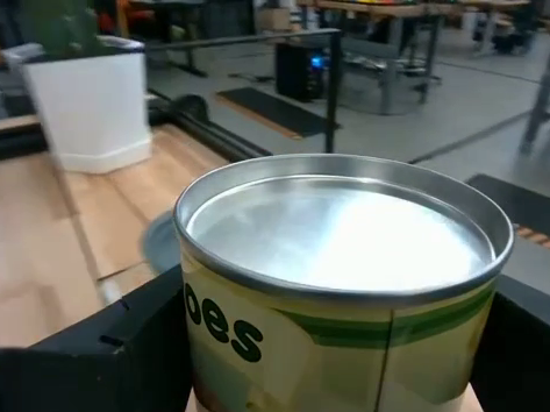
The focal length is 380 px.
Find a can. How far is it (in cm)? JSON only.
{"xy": [343, 309], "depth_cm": 5.8}
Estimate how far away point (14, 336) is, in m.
0.275
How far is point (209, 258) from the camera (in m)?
0.064
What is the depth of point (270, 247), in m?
0.084
